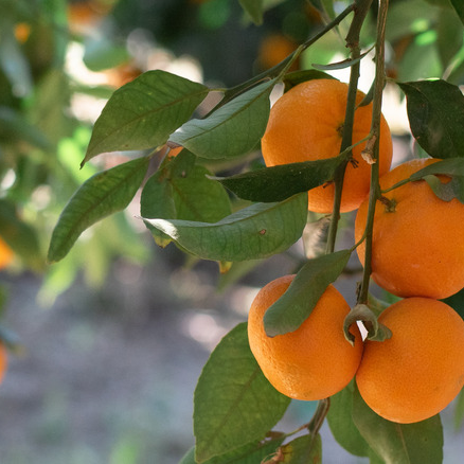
The distance from the camera to the orange at pixel <424, 237> comes out to 59.7 centimetres.
The depth at the green leaf at pixel <241, 232> is 58.0 centimetres.
Physically, the green leaf at pixel <241, 232> is about 8.2 centimetres in length.
